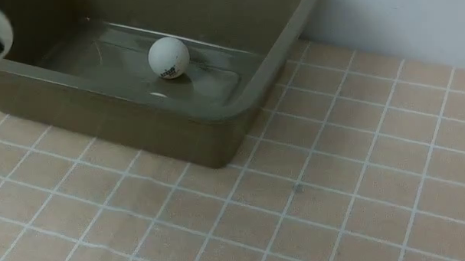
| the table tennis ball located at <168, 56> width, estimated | 39 mm |
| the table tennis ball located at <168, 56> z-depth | 660 mm |
